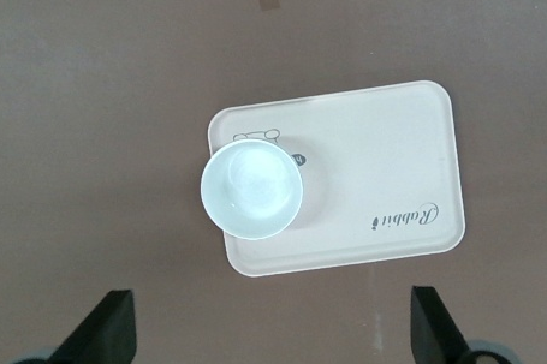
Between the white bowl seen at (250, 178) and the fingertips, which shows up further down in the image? the fingertips
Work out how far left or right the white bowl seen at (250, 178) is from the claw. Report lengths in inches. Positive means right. -2.2
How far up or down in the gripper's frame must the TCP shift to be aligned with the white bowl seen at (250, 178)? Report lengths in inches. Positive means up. -1.8
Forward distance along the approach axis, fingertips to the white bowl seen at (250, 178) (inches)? 16.2
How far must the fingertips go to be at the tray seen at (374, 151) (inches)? 17.0
